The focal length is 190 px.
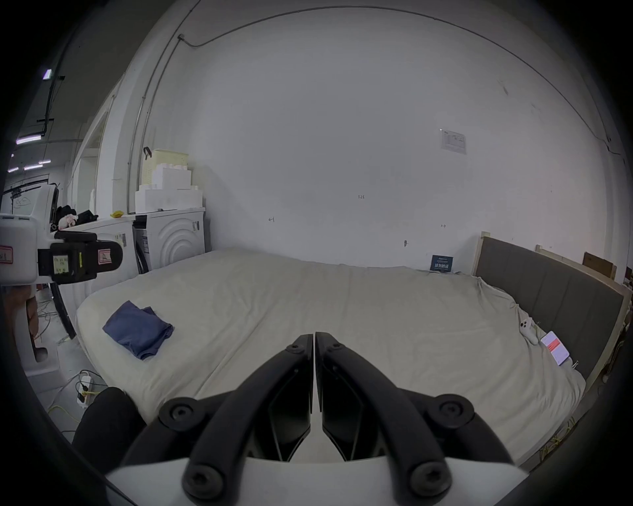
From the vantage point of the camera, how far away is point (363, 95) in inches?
40.20

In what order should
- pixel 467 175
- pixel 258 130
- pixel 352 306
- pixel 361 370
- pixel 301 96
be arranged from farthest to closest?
pixel 258 130
pixel 301 96
pixel 467 175
pixel 352 306
pixel 361 370

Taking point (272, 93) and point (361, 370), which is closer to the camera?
point (361, 370)

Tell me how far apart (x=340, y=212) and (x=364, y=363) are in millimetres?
1243

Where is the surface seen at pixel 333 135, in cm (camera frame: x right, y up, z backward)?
(11.7, 83.1, -114.8)

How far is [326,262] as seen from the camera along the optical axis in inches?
53.22

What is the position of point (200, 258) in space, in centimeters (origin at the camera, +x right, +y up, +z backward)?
(-78.7, -3.1, -111.5)

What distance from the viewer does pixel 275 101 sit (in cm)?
115.9

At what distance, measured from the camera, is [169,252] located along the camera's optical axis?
1.05 m

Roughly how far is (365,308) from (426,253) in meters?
0.81

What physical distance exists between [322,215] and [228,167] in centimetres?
90.3

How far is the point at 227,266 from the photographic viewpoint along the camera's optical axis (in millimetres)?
1030

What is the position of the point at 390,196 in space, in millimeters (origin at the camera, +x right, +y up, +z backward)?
(496, 386, -1165)

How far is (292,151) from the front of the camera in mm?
1234

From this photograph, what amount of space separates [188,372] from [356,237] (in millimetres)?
1186

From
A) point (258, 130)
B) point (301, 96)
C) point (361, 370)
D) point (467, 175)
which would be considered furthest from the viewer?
point (258, 130)

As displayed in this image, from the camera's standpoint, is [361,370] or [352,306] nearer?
[361,370]

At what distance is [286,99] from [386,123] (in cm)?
79.3

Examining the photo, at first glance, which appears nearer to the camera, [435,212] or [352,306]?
[352,306]

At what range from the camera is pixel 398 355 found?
43.7 centimetres

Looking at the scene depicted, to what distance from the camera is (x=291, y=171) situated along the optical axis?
4.163ft

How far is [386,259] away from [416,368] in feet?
3.08

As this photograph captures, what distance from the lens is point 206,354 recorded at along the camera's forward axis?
15.31 inches
